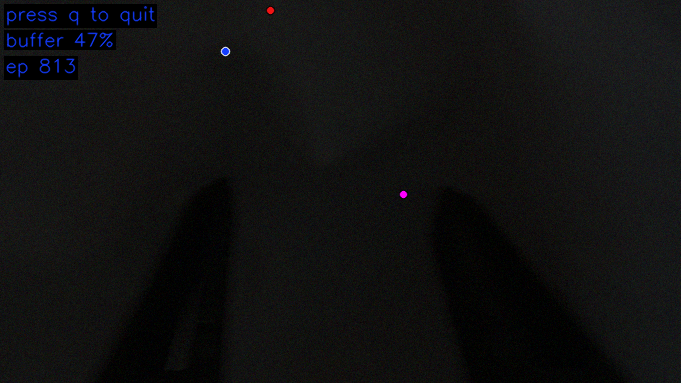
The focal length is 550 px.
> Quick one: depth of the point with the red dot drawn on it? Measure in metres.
0.103
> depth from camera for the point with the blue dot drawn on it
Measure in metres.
0.105
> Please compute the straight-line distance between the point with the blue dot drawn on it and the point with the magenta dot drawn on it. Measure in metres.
0.045
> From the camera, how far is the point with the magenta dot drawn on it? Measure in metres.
0.115
